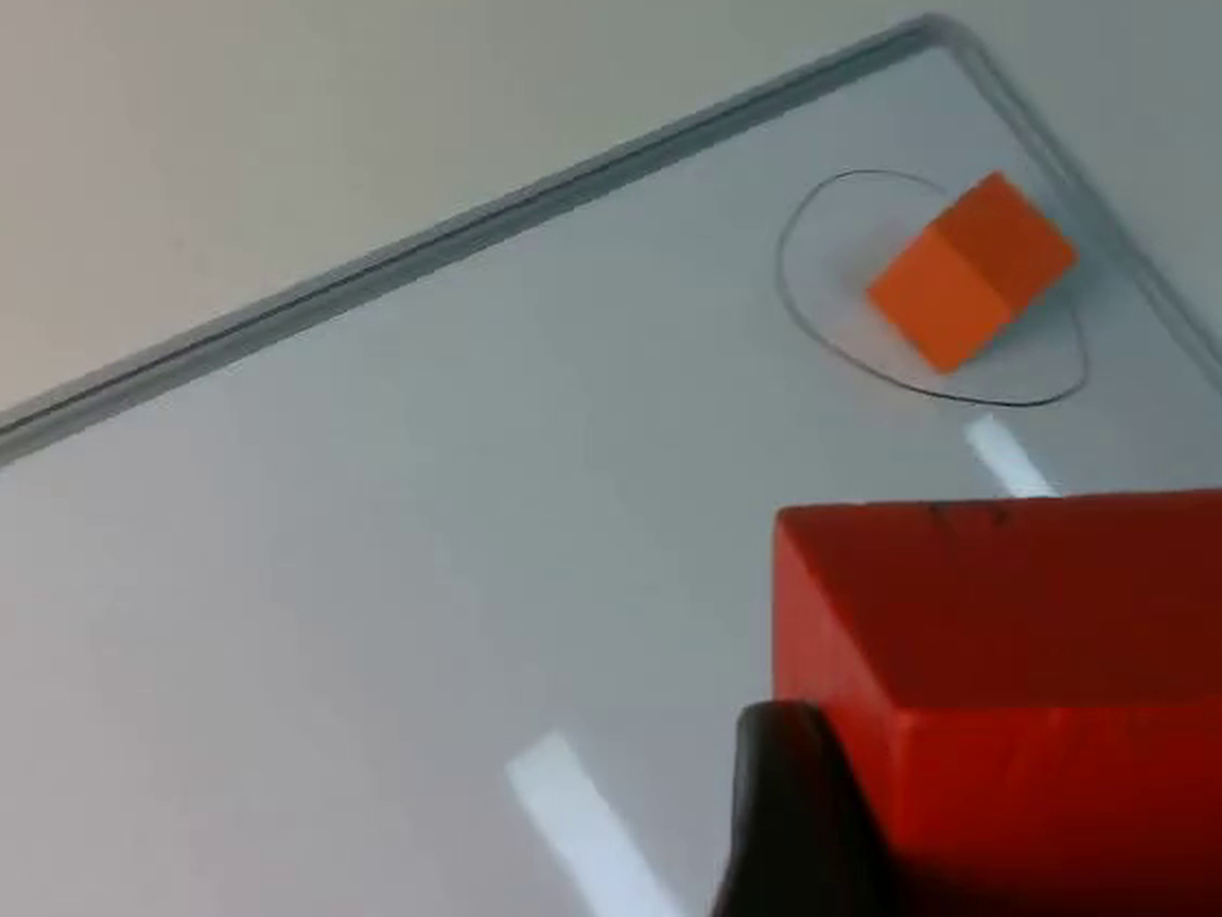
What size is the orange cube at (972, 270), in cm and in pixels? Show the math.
Physical size ≈ 7.1 cm
Edges: (905, 334), (1037, 210)
Size in pixels = √((1037 − 905)² + (334 − 210)²) = 181 px
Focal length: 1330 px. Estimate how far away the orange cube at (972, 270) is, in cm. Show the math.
Depth = focal length × physical size ÷ size in pixels = 1330 × 7.1 ÷ 181 = 52.2 cm
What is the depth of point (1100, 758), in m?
0.099
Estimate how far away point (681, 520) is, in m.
0.493
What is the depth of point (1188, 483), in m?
0.578
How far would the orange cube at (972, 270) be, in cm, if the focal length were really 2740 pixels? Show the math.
Depth = focal length × physical size ÷ size in pixels = 2740 × 7.1 ÷ 181 = 107.5 cm
